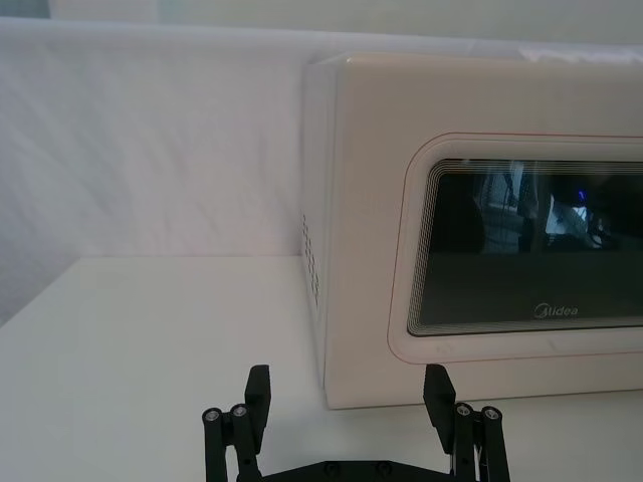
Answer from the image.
how far away is the surface at (205, 62) from the camera in this shot
Measure in centimetres. Round it. Return JSON. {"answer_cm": 47}
Would you say the surface at (256, 214) is behind the surface at (47, 449), depth-wise, from the camera's view? Return JSON. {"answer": true}
Compare the depth of the surface at (472, 372) and the surface at (391, 170). Which is farther? Return JSON. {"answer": "surface at (472, 372)"}
I'm trying to figure out if the door near (522, 232) or the surface at (390, 412) is closer to the camera. Which? Return JSON. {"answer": "door near (522, 232)"}
Along the viewing direction, how far away is the surface at (537, 179) in centimetres? Round it. Return JSON. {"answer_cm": 24}
